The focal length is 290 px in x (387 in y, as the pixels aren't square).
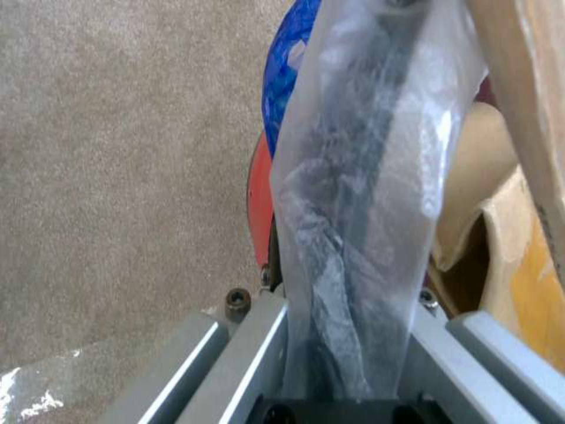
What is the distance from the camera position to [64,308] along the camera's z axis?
33.0 cm

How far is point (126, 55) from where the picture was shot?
38.3cm

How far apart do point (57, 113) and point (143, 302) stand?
21.0 centimetres

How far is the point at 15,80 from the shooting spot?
1.156 feet

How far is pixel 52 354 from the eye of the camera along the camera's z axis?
319 mm

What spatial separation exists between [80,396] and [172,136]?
0.252 metres

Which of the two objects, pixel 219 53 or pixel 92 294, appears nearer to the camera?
pixel 92 294

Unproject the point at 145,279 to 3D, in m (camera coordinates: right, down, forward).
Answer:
(-0.169, 0.063, 0.354)

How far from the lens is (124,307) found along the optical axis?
344mm

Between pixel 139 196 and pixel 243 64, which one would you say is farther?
pixel 243 64

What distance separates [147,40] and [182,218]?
7.54 inches

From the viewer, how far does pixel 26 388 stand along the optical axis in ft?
1.009

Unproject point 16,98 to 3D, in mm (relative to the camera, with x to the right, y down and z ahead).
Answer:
(-325, -104, 350)

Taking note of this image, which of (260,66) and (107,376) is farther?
(260,66)

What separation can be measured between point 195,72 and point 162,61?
4.3 cm

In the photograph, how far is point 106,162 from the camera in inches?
14.42

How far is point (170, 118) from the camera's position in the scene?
387 mm

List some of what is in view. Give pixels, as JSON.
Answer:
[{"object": "blue-and-red wall", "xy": [276, 95]}]
